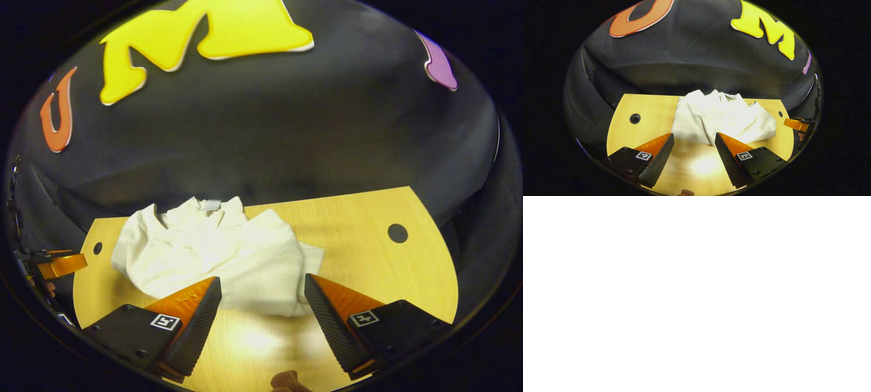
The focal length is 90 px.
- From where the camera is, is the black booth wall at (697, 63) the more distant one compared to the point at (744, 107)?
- no
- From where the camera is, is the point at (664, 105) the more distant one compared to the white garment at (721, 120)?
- yes
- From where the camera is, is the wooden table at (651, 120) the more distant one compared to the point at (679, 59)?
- yes
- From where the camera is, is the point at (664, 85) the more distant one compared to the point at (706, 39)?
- yes
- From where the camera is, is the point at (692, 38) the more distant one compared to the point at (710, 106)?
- no
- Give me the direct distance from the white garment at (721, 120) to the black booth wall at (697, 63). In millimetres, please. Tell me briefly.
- approx 219 mm
